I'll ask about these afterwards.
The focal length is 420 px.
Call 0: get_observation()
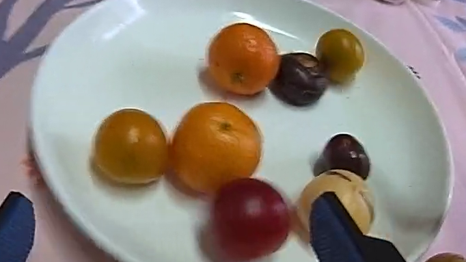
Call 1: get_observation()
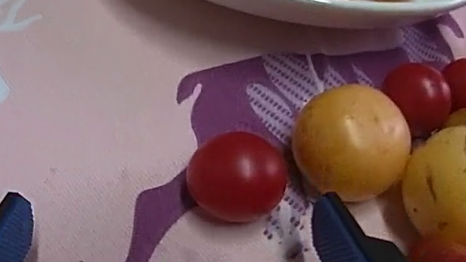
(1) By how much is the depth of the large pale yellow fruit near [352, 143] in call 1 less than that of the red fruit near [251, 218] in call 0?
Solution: 4.4 centimetres
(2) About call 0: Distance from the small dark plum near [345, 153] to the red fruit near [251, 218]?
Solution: Roughly 7.8 centimetres
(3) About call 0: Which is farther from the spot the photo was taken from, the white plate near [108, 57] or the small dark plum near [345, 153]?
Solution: The white plate
